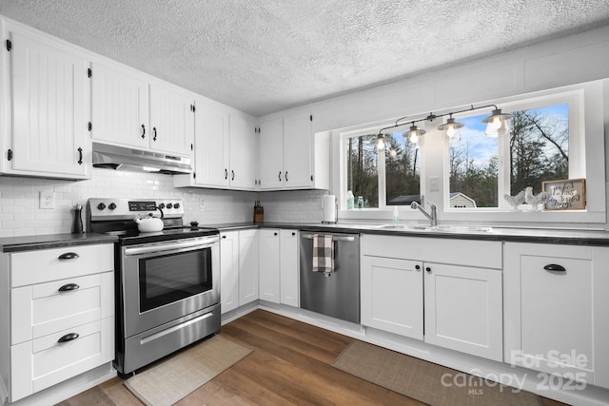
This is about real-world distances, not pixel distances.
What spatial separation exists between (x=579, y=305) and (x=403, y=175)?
1814 mm

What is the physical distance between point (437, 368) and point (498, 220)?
4.54 feet

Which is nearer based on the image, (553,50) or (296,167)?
(553,50)

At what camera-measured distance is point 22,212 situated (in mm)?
2064

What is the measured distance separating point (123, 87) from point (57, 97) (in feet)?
1.63

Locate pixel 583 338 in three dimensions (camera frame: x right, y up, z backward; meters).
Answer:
(1.70, -0.83, -1.67)

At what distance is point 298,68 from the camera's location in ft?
8.20

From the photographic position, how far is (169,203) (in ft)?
9.69

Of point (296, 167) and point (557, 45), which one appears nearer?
point (557, 45)

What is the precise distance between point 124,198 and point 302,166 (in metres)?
1.90

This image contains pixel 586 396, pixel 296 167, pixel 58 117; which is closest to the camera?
pixel 586 396

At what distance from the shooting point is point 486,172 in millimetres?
2678

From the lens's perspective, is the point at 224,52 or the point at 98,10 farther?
the point at 224,52

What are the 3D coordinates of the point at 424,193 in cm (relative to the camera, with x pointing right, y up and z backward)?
(128, 10, -293)

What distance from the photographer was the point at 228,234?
9.68 ft

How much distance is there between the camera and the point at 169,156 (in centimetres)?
270

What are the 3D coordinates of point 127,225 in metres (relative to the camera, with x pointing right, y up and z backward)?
(-1.65, -0.21, -2.56)

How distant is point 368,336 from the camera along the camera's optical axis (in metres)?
2.53

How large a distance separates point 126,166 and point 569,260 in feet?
11.3

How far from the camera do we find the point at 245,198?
4008mm

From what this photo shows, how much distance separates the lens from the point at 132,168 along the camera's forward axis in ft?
8.68

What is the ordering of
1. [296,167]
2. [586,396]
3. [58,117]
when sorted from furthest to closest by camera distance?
1. [296,167]
2. [58,117]
3. [586,396]

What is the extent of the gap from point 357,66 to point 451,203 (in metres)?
1.64
